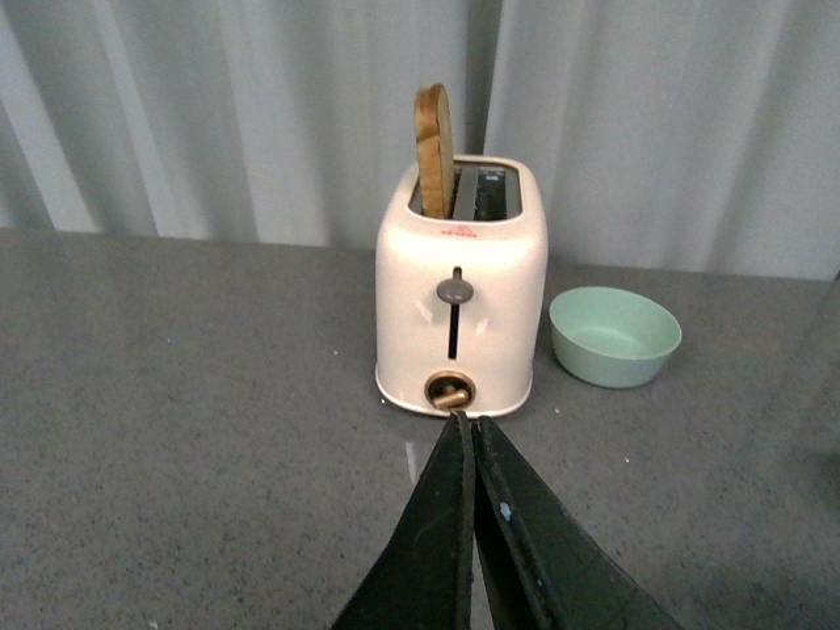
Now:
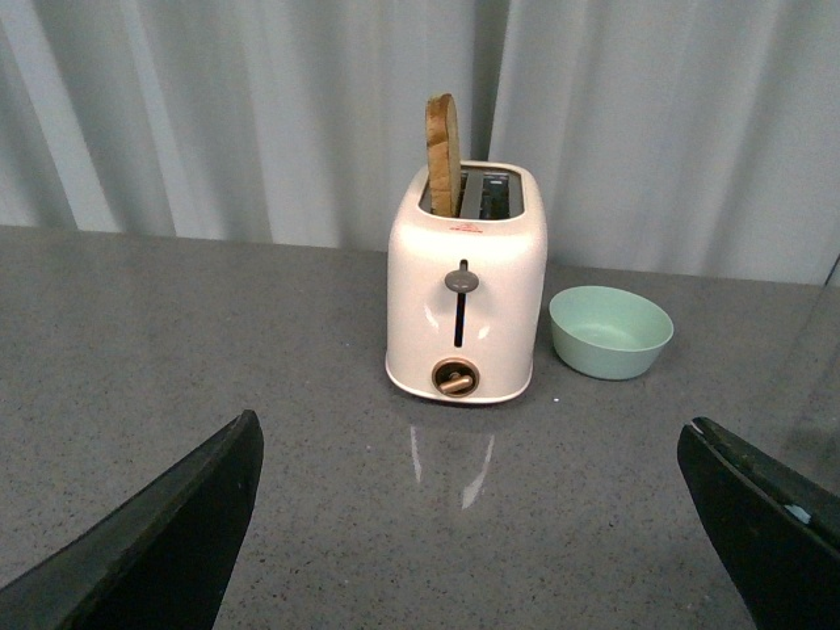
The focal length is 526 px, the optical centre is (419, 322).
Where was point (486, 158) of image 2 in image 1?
[481, 151]
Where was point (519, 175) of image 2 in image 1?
[516, 171]
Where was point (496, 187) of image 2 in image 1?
[492, 183]
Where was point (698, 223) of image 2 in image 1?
[704, 218]
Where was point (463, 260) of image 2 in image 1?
[457, 267]
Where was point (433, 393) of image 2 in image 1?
[426, 407]
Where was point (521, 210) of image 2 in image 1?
[519, 210]
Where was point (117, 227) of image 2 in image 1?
[95, 227]
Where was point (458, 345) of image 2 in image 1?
[452, 358]
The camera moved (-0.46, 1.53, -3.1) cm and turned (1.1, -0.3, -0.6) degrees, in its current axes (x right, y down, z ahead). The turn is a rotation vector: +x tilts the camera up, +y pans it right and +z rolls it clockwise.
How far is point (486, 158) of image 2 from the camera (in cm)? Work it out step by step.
Match in image 1: (481, 151)
Lens distortion: small
Without the rotation = (481, 151) rotated by (-1.1, 0.3, 0.6) degrees = (485, 163)
Disparity in y = 163 - 158 = 5 px, too small to triangulate
Depth ≈ 65.6 cm
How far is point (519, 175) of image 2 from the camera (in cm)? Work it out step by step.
Match in image 1: (516, 171)
Lens distortion: small
Without the rotation = (516, 171) rotated by (-1.1, 0.3, 0.6) degrees = (520, 183)
Disparity in y = 183 - 175 = 8 px, too small to triangulate
Depth ≈ 51.6 cm
